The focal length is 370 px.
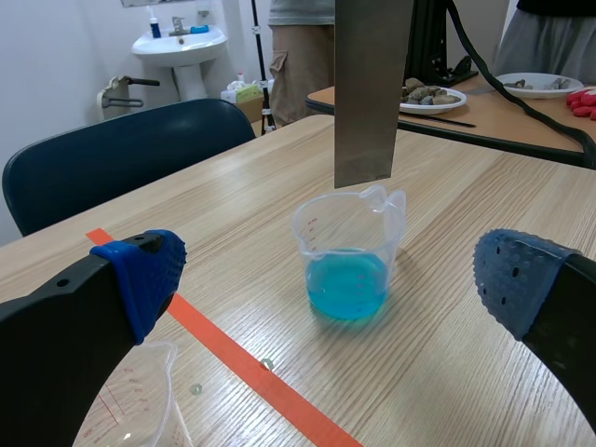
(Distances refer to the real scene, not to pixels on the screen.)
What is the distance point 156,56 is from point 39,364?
2358 mm

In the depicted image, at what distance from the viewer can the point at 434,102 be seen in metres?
0.749

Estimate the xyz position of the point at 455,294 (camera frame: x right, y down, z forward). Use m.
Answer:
(0.147, 0.060, 0.344)

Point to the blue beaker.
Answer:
(349,254)

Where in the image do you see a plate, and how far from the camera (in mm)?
(449, 106), 722 mm

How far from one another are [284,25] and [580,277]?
1.153 meters

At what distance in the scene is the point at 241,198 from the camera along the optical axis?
1.711 feet

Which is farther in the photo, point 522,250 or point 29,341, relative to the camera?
point 522,250

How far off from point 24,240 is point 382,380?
47.5cm

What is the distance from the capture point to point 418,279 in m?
0.364

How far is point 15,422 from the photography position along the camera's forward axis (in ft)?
0.199

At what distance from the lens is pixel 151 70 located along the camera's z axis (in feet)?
7.622

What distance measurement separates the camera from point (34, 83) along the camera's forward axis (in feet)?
5.947

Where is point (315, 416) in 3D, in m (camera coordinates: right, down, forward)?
(0.011, 0.131, 0.258)

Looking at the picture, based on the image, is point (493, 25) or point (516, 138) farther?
point (493, 25)

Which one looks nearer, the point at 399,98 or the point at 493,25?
the point at 399,98

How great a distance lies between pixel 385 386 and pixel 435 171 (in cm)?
37.1

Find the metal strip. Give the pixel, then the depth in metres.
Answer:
(372, 88), 0.214 metres

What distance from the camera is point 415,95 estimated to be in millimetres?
756

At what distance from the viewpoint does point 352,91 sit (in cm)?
21.3
